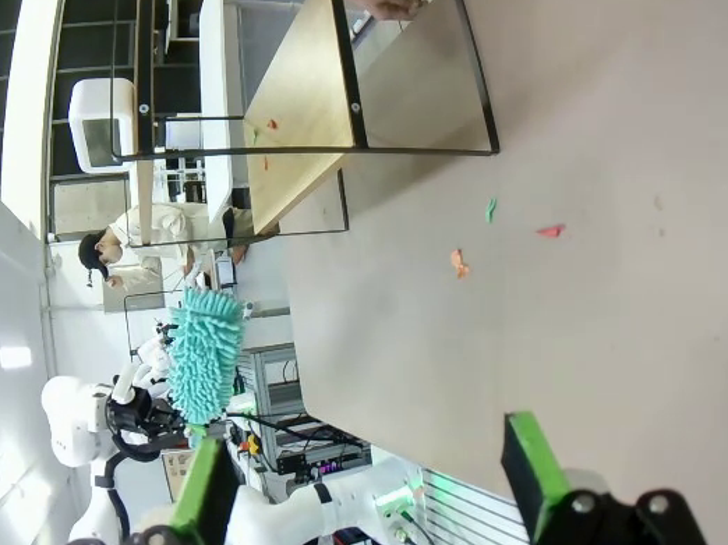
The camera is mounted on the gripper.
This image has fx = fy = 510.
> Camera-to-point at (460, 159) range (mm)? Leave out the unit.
549
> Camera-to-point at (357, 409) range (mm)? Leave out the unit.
886
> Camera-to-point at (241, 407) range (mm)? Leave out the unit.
2459
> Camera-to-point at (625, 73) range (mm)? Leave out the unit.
337
